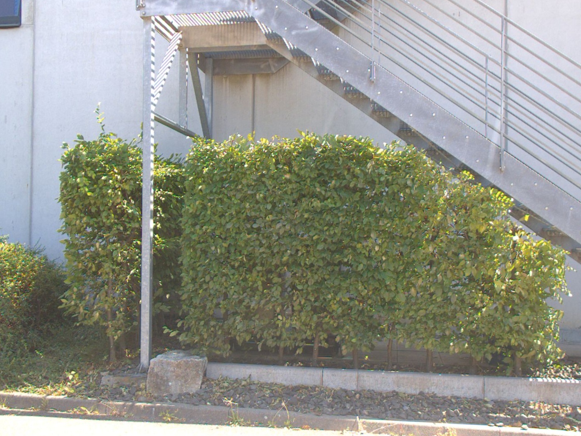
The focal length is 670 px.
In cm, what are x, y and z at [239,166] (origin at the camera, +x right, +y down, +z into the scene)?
(-43, -42, 567)

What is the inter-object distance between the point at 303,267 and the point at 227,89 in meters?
2.99

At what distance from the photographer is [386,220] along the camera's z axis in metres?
5.44

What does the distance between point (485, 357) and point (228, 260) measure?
266 cm

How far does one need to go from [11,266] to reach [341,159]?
3.28 m

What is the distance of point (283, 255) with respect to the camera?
18.3ft

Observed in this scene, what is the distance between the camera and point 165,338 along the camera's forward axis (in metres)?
6.90

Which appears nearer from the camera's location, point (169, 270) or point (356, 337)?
point (356, 337)

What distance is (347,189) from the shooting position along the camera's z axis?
5545mm

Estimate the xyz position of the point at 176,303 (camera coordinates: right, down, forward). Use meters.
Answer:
(-1.24, 0.88, 7.25)

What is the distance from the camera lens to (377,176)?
5.41m

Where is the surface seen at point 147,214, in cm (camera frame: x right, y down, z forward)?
(-126, -3, 589)

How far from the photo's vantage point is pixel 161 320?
24.8ft

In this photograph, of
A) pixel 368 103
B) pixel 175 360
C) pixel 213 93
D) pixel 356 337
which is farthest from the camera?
pixel 213 93

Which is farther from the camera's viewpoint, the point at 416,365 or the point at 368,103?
the point at 368,103

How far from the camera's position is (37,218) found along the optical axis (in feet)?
27.5

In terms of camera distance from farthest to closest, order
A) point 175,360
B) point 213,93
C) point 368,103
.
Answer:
point 213,93
point 368,103
point 175,360

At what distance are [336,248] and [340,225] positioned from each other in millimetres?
181

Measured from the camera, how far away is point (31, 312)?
6.88m

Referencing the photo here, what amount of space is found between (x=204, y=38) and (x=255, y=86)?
4.28ft

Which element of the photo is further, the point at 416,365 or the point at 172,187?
the point at 172,187

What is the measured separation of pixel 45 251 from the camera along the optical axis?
8274 millimetres

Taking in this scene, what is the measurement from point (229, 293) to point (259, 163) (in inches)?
42.5
